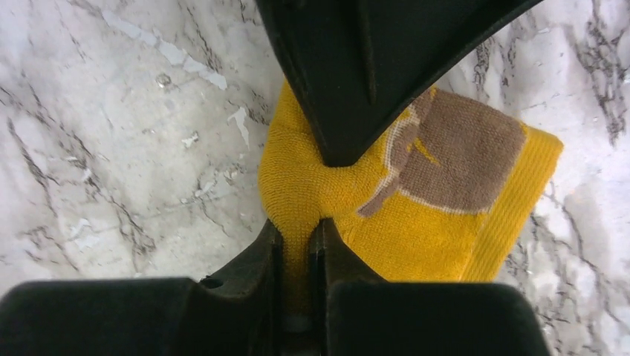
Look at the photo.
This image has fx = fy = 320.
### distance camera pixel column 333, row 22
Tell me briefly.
I'd estimate 8.6 centimetres.

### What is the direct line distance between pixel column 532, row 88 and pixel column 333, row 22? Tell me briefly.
~14.3 centimetres

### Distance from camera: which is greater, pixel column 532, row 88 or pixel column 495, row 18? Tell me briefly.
The farther one is pixel column 532, row 88.

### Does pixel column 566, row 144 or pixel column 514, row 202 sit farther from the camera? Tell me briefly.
Pixel column 566, row 144, I'd say.

